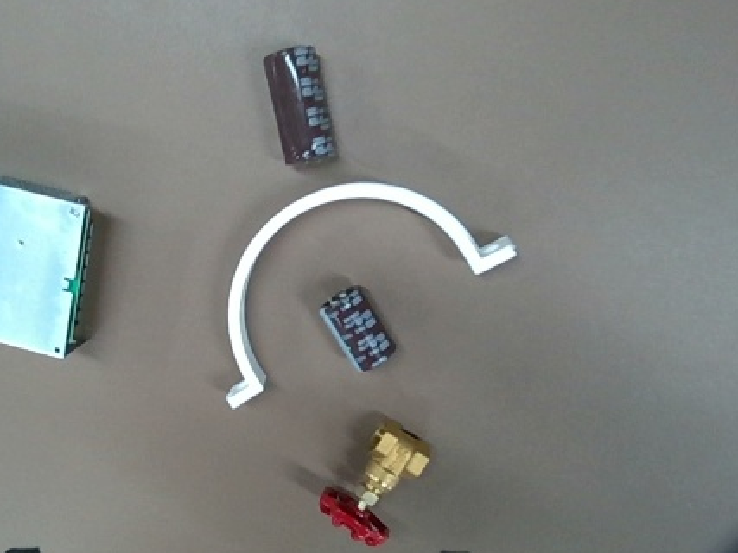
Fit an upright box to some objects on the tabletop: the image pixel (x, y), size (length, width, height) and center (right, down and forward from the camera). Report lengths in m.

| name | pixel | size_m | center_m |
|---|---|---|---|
| brass valve | [396, 455] | [0.055, 0.035, 0.028] | [0.011, 0.121, 0.437] |

